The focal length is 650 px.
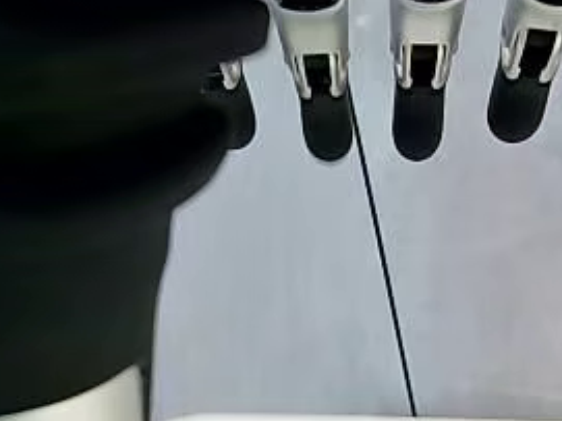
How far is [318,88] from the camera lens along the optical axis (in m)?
0.174

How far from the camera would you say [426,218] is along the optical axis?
1.769ft

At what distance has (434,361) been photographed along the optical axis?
0.545 m

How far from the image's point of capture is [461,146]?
0.506 metres

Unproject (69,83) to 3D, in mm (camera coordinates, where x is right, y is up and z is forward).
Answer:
(-16, 10, 56)

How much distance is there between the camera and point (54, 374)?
7.2 cm

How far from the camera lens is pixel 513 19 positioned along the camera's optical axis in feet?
0.476

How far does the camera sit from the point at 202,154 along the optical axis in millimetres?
67

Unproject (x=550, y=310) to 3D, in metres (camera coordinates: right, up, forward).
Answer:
(0.201, -0.073, 0.463)

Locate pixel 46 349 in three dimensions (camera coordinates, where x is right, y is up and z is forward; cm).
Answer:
(-2.4, -1.4, 6.9)

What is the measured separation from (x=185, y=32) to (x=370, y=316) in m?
0.545

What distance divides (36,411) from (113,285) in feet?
0.056

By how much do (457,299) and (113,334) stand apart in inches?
19.02

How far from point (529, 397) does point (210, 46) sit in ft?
1.604

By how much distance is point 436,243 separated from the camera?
533 mm

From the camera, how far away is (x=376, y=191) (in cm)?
56.9
